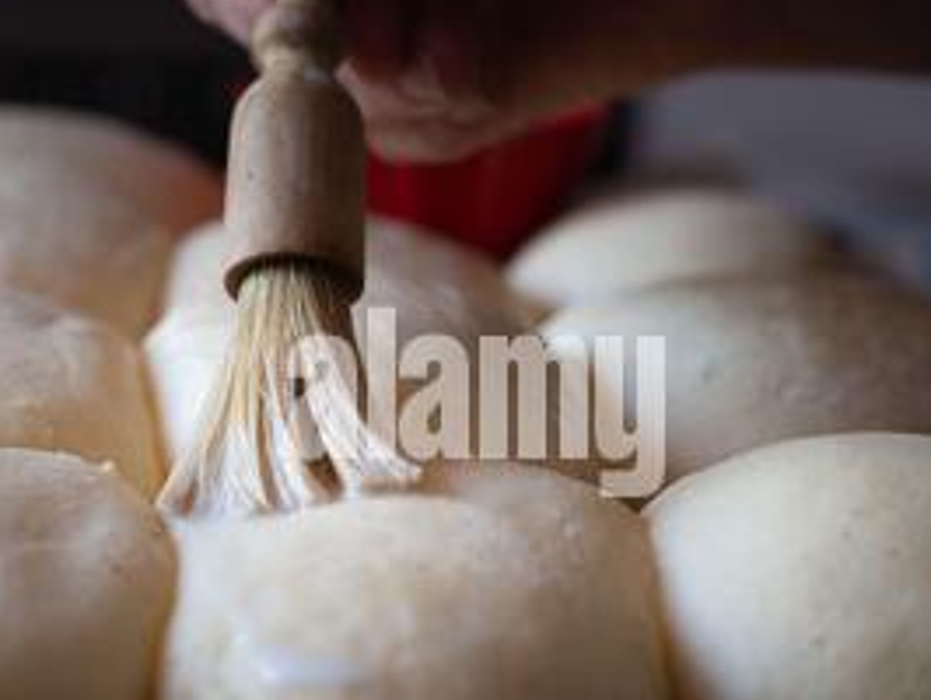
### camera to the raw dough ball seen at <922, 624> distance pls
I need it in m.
0.409 meters

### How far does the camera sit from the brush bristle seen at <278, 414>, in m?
0.435 meters

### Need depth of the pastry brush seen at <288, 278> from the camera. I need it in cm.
44.9 centimeters

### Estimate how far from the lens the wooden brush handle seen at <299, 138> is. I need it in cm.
45.1 centimeters

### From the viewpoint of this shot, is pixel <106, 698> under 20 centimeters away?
No

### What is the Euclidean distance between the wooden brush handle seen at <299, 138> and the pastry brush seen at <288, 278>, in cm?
2.4 centimeters

